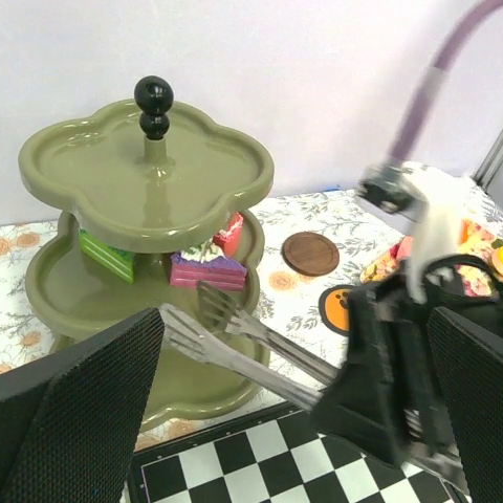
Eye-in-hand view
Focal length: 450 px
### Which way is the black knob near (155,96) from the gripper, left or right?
Left.

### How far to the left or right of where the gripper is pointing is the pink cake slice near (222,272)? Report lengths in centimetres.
7.6 cm left.

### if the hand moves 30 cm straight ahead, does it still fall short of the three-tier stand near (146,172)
No.

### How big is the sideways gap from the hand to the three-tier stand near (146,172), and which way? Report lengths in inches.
5.2 in left.

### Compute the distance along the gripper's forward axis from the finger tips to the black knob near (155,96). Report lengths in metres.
0.228 m.

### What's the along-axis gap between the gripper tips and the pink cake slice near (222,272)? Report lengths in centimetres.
18.6 cm.

